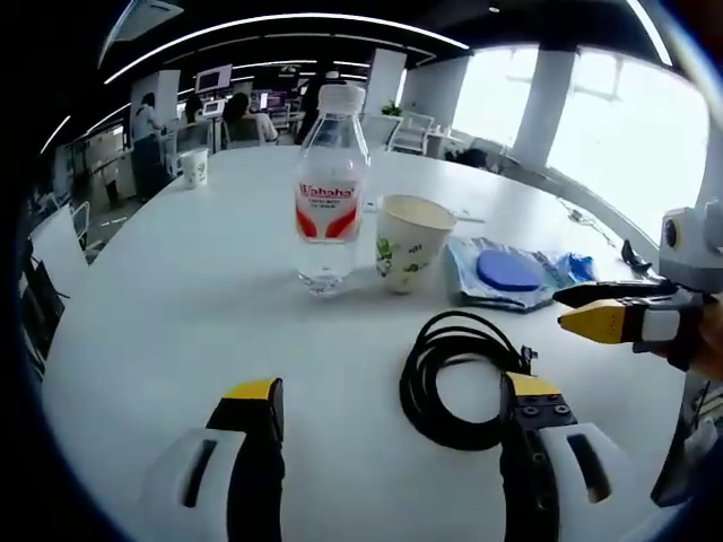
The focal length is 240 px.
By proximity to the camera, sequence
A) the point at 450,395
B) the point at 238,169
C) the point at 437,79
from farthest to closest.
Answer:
the point at 437,79, the point at 238,169, the point at 450,395

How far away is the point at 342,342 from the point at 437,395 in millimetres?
83

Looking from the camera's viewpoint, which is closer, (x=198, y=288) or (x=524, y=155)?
(x=198, y=288)

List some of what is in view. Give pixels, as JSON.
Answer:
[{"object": "wide white desk", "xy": [170, 294]}]

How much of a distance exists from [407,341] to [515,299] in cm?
15.0

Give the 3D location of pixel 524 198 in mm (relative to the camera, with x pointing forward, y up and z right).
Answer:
(760, 304, 530)

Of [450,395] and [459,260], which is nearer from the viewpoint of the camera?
[450,395]

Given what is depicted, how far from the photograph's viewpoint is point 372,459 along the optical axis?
117 mm

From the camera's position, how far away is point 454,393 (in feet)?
0.531

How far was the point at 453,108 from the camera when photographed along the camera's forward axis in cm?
354.9

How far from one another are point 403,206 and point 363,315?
4.51 inches

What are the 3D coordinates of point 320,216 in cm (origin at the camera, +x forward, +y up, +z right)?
(16.2, 4.4, -4.6)

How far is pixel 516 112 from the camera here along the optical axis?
2.305m

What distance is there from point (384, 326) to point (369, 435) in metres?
0.095

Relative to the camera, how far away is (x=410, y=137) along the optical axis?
2.784 meters

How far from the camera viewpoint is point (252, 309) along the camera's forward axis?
0.187m

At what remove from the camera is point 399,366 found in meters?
0.175

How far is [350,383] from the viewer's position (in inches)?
6.19
